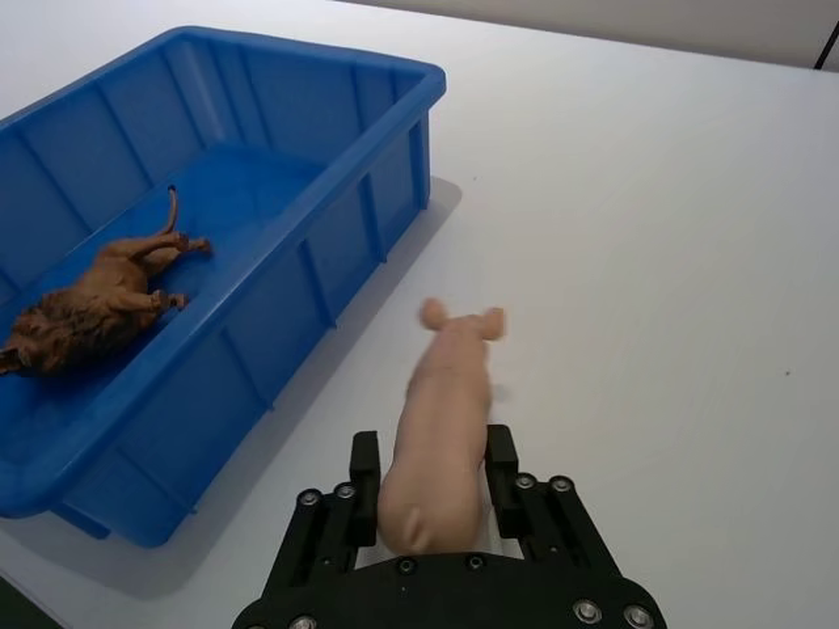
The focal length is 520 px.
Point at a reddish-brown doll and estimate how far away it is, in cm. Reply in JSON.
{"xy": [92, 308], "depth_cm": 21.0}
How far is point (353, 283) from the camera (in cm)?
24.7
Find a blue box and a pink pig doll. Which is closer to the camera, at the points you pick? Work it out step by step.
Blue box: at (316, 59), depth ≈ 27.2 cm
Pink pig doll: at (446, 419), depth ≈ 16.2 cm
Depths: 16.2 < 27.2
Closer: pink pig doll
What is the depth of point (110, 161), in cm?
28.4
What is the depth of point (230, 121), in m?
0.332
